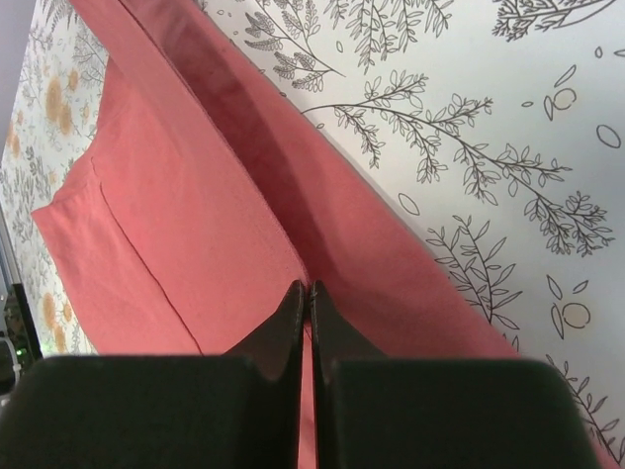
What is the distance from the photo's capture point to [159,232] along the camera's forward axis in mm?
244

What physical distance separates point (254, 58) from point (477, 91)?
0.118 m

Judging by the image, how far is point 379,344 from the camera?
0.473 feet

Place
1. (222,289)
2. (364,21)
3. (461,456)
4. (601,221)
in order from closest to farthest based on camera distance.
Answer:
1. (461,456)
2. (601,221)
3. (364,21)
4. (222,289)

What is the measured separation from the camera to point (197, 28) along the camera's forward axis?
21.7cm

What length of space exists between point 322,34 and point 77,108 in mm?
286

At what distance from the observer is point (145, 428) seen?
30 millimetres

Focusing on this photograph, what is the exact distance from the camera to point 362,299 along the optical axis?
0.150m

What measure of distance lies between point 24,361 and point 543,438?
1.829ft

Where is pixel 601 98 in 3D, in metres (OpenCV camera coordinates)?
(0.082, -0.038, 0.109)

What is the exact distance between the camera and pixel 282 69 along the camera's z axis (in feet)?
0.615

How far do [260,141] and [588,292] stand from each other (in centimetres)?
14.3

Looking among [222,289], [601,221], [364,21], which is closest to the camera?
[601,221]

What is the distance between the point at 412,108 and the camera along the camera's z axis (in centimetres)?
14.6

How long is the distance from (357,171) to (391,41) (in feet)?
0.169

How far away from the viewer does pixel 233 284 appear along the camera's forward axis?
20.3cm

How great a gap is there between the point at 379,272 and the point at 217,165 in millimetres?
100

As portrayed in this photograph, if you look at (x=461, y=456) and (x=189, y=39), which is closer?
(x=461, y=456)

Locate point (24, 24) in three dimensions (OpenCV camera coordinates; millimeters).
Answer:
(-338, -246, 454)

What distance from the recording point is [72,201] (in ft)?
1.069

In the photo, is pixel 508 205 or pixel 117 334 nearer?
pixel 508 205

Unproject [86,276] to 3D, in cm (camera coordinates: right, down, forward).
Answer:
(-17.1, 3.2, 29.1)

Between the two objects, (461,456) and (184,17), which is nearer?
(461,456)
